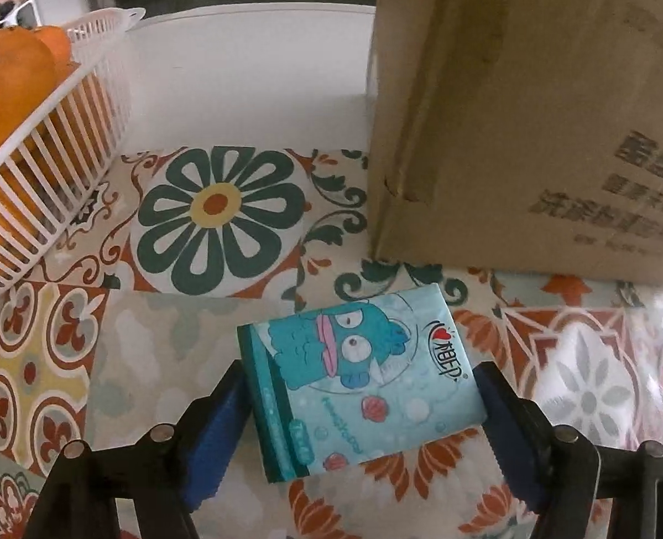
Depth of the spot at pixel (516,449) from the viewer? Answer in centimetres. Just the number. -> 7.0
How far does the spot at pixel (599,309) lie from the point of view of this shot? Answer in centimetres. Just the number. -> 14.4
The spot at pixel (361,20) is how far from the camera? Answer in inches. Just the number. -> 11.8
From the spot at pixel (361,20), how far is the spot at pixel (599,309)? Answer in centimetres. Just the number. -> 35.7
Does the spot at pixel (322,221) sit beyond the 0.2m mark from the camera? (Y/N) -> N.
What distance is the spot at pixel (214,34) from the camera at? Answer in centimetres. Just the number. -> 27.7
